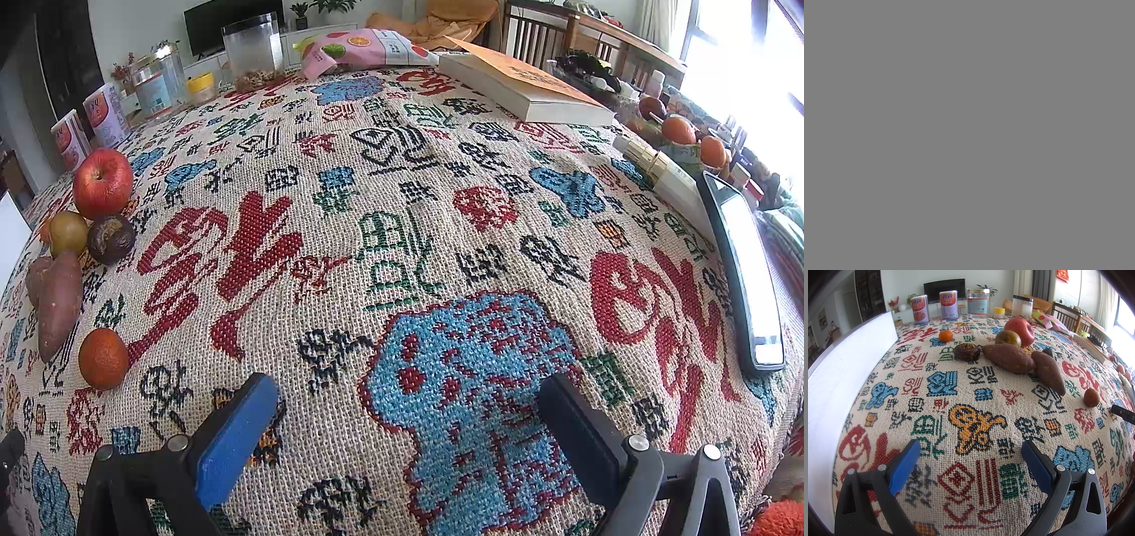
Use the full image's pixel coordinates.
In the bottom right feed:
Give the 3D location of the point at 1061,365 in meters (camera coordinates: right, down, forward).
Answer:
(0.194, -0.085, 0.205)

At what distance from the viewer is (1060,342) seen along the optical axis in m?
0.291

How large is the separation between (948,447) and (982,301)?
0.480 meters

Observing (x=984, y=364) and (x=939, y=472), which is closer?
(x=939, y=472)

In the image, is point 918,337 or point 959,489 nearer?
point 959,489

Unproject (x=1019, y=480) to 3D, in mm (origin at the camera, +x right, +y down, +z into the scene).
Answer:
(44, 66, 89)

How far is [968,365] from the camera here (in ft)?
0.622

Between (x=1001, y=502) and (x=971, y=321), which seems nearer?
(x=1001, y=502)

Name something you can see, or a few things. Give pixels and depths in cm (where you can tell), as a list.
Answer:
- brown-orange fruit (1091, 397)
- red apple (1020, 329): 19.2 cm
- green-brown round fruit (1007, 338): 18.2 cm
- patterned tablecloth (951, 397): 14.9 cm
- dark wrinkled fruit (966, 352): 18.4 cm
- white board (849, 368)

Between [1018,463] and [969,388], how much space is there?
0.343 feet

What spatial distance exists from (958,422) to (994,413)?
0.131ft

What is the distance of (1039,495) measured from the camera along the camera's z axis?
0.078 m

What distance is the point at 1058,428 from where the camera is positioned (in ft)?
0.389

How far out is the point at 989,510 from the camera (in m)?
0.075

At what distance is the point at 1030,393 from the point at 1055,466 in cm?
10.7

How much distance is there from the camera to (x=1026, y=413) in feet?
0.441

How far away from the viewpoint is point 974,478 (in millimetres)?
94

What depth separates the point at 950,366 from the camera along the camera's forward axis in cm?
18.9
